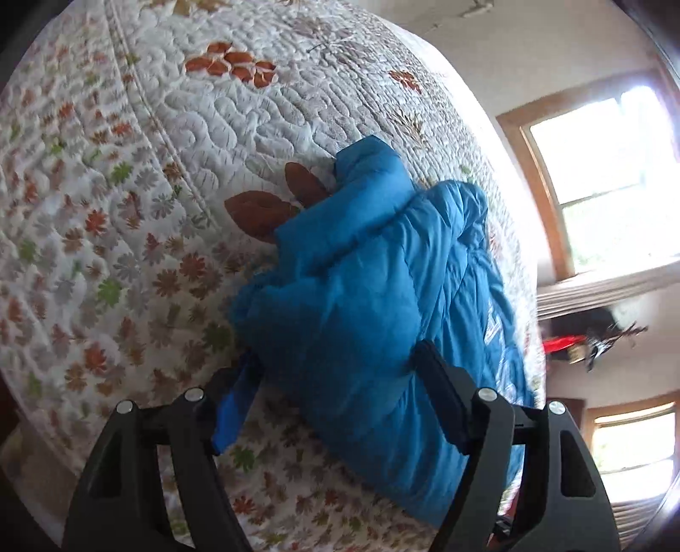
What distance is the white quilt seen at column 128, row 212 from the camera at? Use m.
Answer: 0.094 metres, roughly.
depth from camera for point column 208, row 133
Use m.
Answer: Close to 0.127 metres.
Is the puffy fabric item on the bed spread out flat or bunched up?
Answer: Bunched and folded up
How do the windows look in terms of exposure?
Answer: The windows are very bright and washed out compared with the rest of the room.
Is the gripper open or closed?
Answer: Open, fingers apart
